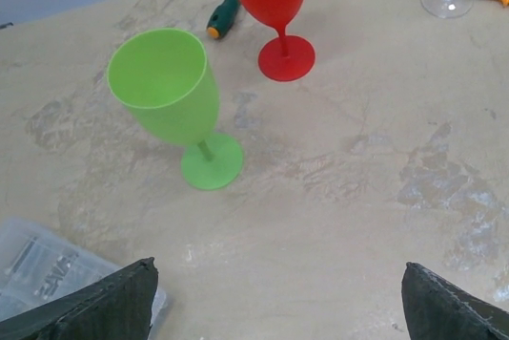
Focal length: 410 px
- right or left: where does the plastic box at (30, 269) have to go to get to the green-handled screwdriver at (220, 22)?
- Right
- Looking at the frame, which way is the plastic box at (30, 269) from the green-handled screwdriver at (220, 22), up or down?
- Down
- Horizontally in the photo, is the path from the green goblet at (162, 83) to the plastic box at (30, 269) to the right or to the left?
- Left
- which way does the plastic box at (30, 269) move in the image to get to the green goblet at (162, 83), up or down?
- Up
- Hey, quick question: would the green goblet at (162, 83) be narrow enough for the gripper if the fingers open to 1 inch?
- Nope
